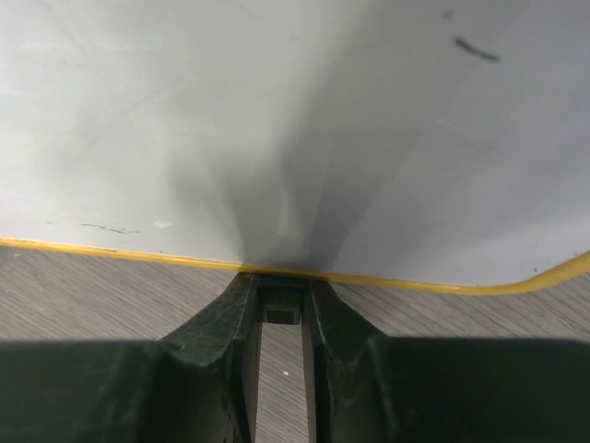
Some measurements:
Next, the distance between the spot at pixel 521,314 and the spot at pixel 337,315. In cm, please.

8.9 centimetres

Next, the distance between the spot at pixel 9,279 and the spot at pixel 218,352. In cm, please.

14.2 centimetres

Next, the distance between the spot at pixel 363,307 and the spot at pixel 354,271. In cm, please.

2.9 centimetres

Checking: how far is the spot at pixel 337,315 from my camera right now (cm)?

9.6 centimetres

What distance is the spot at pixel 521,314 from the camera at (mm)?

146 millimetres

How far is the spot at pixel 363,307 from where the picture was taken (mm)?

152 millimetres

